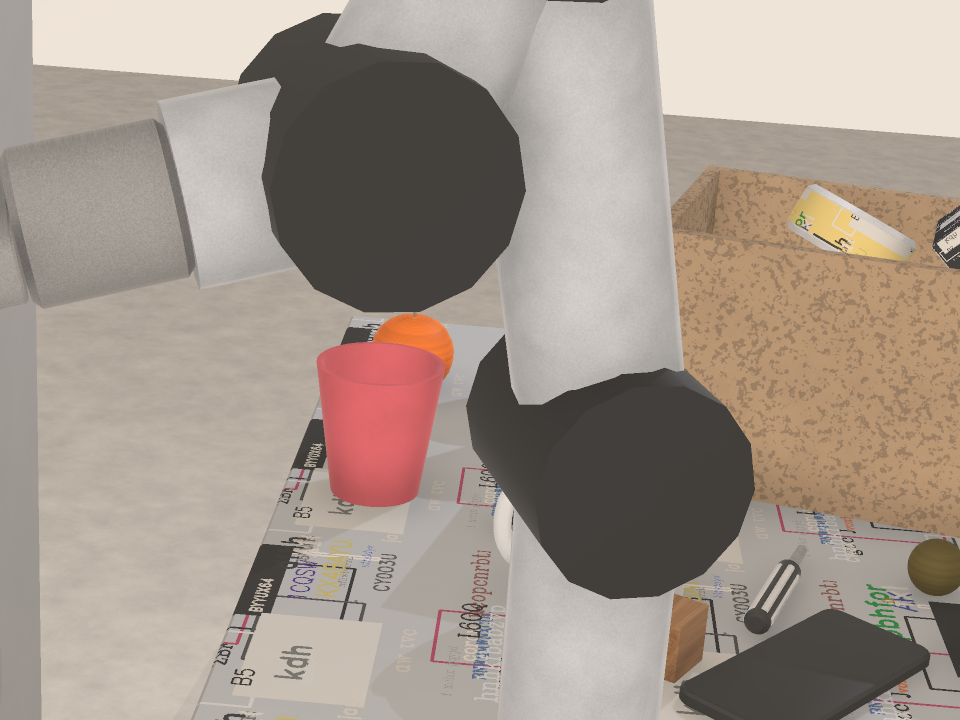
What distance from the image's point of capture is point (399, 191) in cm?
61.4

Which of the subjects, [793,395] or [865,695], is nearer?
[865,695]

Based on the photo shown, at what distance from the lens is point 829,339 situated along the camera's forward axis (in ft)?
3.703

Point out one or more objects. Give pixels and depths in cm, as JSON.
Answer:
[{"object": "screwdriver", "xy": [774, 593], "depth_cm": 101.4}, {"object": "cup", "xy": [378, 419], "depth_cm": 109.7}]

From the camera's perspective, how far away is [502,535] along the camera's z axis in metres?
0.994

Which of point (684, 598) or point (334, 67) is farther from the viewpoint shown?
point (684, 598)

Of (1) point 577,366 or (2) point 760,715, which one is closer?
(1) point 577,366

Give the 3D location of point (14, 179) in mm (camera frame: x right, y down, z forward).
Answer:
(-156, -61, 610)

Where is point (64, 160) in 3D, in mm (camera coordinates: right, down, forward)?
(-141, -68, 615)

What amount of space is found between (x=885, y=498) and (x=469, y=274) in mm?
591

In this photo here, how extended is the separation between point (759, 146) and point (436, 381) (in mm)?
4406

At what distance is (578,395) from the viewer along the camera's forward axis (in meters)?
0.679

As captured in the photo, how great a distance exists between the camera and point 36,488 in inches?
61.09

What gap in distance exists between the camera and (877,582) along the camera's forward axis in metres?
1.073

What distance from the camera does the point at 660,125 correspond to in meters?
0.671

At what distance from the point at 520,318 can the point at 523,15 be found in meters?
0.120

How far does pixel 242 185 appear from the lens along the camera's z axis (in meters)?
0.615

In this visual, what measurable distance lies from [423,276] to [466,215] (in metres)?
0.026
